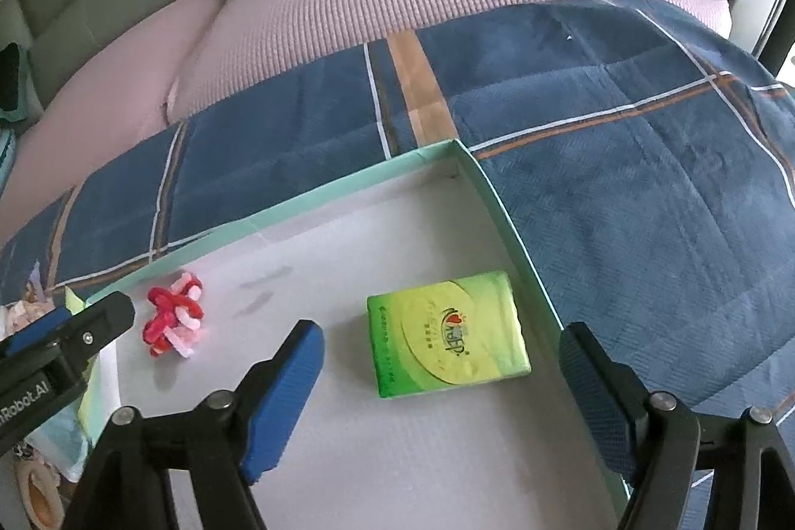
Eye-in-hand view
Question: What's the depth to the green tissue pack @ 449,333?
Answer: 5.9 in

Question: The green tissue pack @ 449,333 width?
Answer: 2.5 in

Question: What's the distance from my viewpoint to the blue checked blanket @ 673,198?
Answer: 7.0 in

